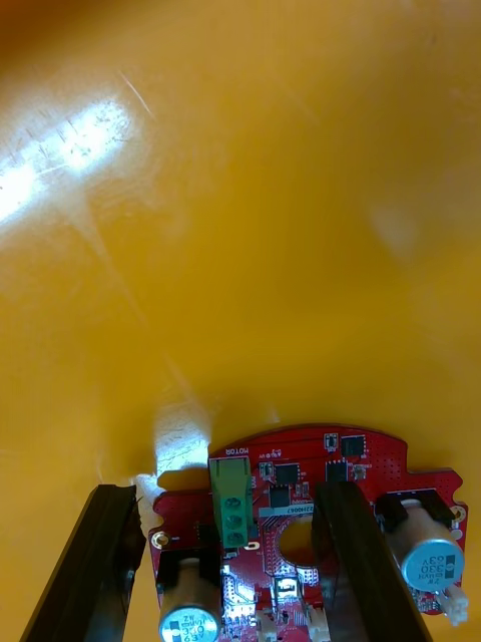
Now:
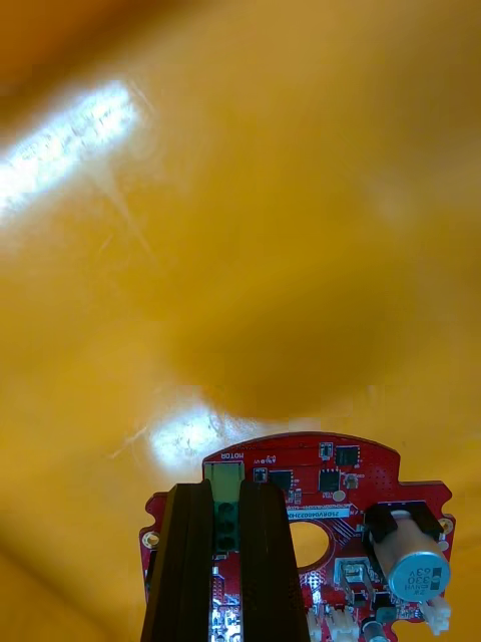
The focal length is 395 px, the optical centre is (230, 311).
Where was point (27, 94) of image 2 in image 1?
out of view
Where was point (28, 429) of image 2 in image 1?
out of view
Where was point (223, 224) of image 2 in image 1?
[240, 269]
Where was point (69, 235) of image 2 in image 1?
[23, 280]
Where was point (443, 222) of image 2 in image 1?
out of view
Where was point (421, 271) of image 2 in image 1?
out of view
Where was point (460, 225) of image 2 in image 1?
out of view
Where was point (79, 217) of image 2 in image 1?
[38, 255]
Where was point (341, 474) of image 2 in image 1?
moved
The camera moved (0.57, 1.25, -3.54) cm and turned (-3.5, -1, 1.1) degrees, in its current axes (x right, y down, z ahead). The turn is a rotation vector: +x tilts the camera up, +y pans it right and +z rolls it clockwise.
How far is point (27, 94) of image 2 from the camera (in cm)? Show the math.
Same point in image 1: out of view, so can't triangulate
Depth by eye: about 10.6 cm
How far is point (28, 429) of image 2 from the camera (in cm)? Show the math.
Same point in image 1: out of view, so can't triangulate
Depth by eye: about 15.9 cm
